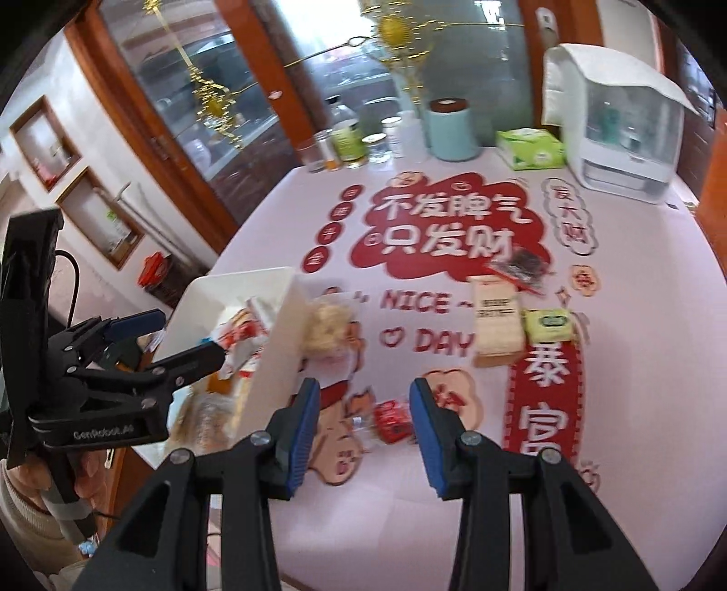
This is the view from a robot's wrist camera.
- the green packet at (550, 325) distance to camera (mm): 274
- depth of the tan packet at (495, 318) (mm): 307
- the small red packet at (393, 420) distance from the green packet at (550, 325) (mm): 211
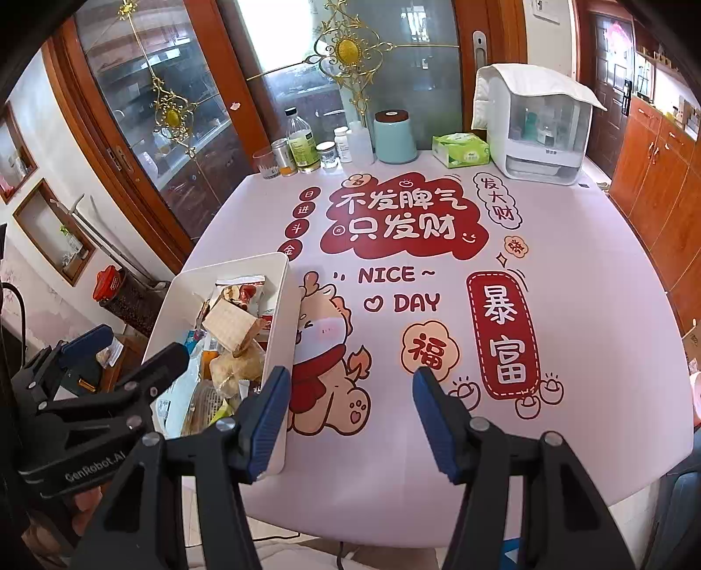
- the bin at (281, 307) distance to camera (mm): 341
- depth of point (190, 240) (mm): 1173
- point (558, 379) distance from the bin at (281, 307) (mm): 399
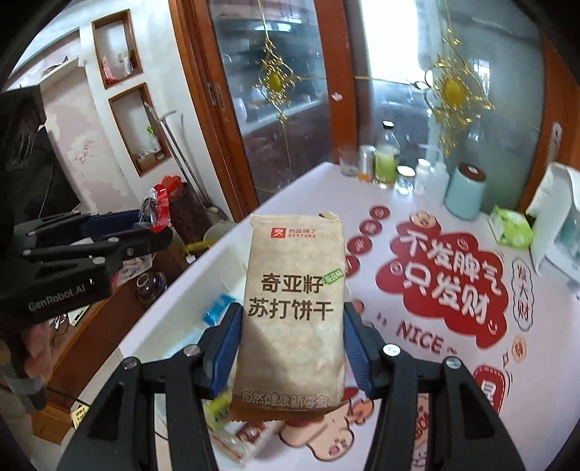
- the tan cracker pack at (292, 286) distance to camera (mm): 119
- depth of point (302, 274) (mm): 122
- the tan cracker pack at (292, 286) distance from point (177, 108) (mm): 1499
